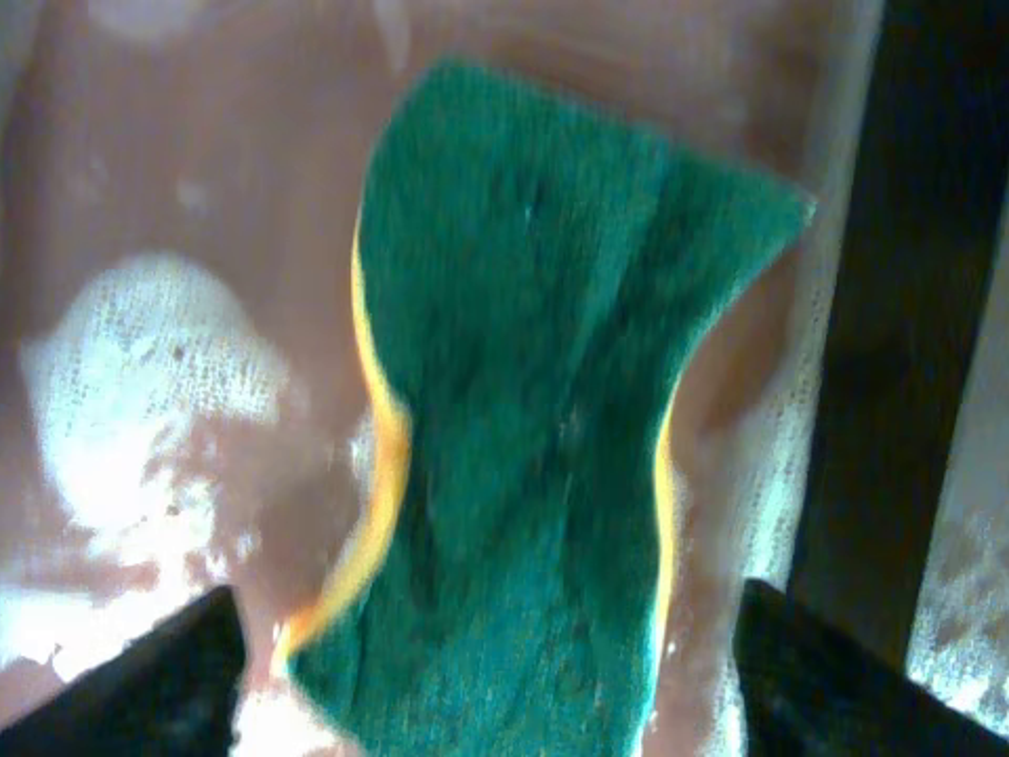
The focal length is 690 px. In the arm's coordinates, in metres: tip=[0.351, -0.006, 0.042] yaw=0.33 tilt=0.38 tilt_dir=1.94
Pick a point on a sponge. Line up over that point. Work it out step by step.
Sponge: at (534, 400)
Where the gripper would land: (489, 567)
Error right in the image ~ 0.007 m
Error up in the image ~ 0.028 m
Image right, in the arm's axes = (cos(yaw), sin(yaw)) = (cos(0.33), sin(0.33)) = (0.946, 0.324)
Image up, in the arm's axes = (-sin(yaw), cos(yaw)) = (-0.324, 0.946)
Move = error right * image right + error up * image up = 0.007 * (0.946, 0.324) + 0.028 * (-0.324, 0.946) = (-0.002, 0.029) m
Target = tip + move = (0.351, -0.006) + (-0.002, 0.029) = (0.349, 0.023) m
Length of the move = sqrt((-0.002)**2 + 0.029**2) = 0.029 m
Lined up to begin with (within 0.02 m)? 0.029 >= 0.02, so no
